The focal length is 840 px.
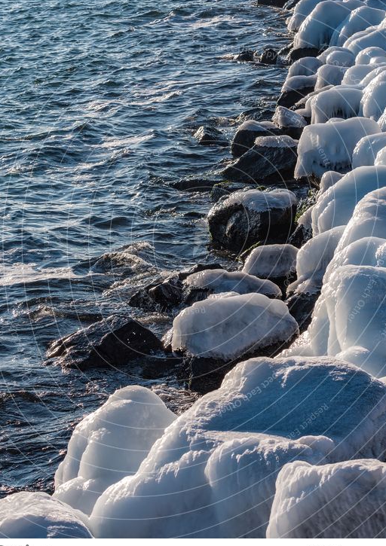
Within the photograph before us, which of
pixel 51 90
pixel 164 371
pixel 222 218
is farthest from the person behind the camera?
pixel 51 90

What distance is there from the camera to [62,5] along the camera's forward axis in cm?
2665

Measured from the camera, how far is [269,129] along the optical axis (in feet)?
52.2

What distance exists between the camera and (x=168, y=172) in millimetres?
15672

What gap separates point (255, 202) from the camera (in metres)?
12.4

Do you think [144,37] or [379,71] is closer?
[379,71]

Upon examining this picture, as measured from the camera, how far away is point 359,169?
426 inches

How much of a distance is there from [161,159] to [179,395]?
778cm

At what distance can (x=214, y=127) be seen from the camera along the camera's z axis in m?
17.5

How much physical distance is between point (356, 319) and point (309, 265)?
286cm

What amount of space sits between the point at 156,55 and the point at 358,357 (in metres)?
16.5

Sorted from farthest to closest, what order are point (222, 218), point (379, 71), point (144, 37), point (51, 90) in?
1. point (144, 37)
2. point (51, 90)
3. point (379, 71)
4. point (222, 218)

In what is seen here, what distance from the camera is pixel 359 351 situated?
7444 mm

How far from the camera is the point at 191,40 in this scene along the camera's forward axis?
23419mm

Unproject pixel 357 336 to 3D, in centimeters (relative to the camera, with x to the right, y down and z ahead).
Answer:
(150, 58, 768)

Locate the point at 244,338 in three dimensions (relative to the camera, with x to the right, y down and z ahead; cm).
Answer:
(59, 75, 958)

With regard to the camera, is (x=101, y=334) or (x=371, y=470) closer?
(x=371, y=470)

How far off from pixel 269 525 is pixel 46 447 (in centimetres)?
396

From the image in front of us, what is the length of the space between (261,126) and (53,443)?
29.6 feet

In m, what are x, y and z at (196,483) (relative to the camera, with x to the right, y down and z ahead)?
(0.02, 1.50, 6.00)

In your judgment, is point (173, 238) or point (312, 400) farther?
point (173, 238)

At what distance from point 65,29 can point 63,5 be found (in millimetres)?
2856

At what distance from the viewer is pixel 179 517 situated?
235 inches
